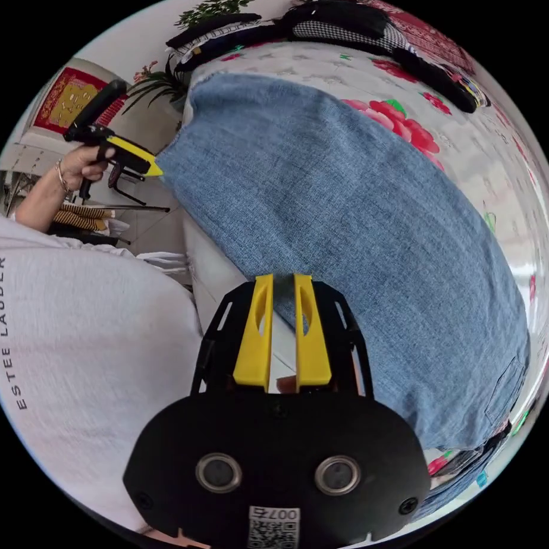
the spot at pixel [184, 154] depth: 24.6 centimetres
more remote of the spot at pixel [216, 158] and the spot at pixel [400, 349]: the spot at pixel [216, 158]
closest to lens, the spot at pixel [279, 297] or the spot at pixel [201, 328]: the spot at pixel [279, 297]
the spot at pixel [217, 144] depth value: 23.3 centimetres
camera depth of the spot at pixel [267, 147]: 20.7 centimetres
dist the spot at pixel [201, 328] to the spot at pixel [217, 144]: 30.8 centimetres
